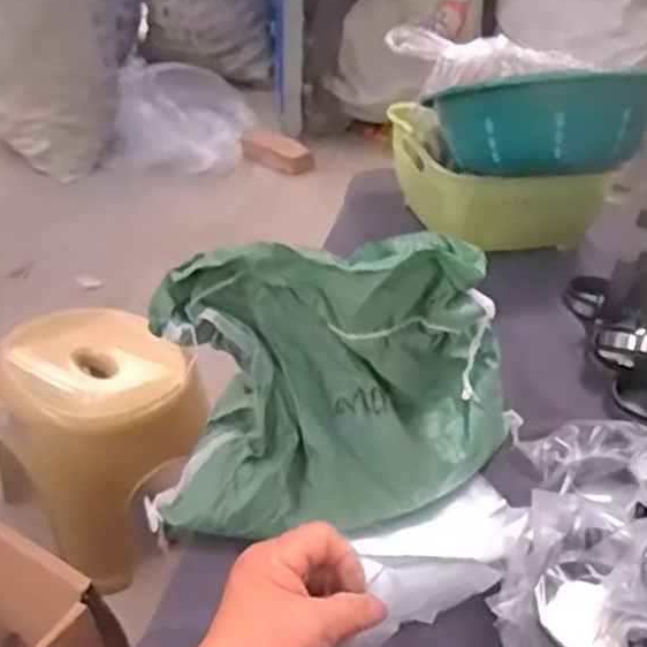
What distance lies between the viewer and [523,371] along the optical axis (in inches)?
30.15

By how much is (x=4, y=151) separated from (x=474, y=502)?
1916mm

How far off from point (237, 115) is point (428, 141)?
158.4 cm

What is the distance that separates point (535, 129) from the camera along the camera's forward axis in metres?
0.800

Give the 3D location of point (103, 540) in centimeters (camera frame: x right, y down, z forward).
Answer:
(-29.7, 29.5, 104.6)

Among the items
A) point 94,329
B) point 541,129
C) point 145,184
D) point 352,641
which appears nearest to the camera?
point 352,641

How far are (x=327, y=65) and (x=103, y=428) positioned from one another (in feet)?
5.906

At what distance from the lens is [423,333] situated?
54.0cm

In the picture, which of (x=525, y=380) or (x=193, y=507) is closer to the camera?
(x=193, y=507)

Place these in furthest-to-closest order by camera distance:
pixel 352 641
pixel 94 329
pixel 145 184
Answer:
pixel 145 184 > pixel 94 329 > pixel 352 641

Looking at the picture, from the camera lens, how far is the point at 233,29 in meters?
2.769

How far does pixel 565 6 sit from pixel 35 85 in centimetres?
133.3

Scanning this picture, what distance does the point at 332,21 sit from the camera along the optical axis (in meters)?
2.783

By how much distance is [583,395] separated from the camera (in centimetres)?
72.4

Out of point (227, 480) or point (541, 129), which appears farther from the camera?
point (541, 129)

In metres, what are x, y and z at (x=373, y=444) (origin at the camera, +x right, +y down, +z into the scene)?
(0.036, 0.087, 0.548)

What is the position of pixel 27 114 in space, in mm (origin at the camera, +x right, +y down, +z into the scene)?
(-721, -485, 2138)

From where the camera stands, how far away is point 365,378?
1.837ft

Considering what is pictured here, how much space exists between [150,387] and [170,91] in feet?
5.659

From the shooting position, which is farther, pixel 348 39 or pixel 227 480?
pixel 348 39

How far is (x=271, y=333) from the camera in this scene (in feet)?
1.874

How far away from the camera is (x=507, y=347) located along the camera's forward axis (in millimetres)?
802

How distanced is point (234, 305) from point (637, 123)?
18.69 inches
